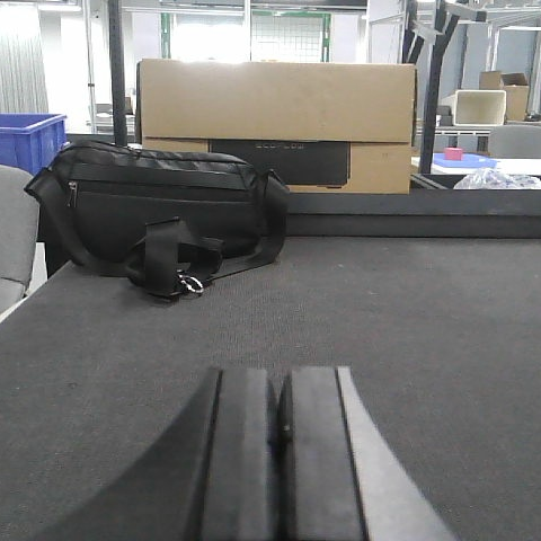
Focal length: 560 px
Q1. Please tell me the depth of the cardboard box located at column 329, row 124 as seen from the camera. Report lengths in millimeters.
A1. 906 millimeters

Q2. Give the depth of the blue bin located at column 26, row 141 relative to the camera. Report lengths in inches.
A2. 55.3 inches

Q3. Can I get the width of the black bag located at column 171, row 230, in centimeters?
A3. 32.8 centimeters

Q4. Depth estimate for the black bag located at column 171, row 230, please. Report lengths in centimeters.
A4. 66.4 centimeters

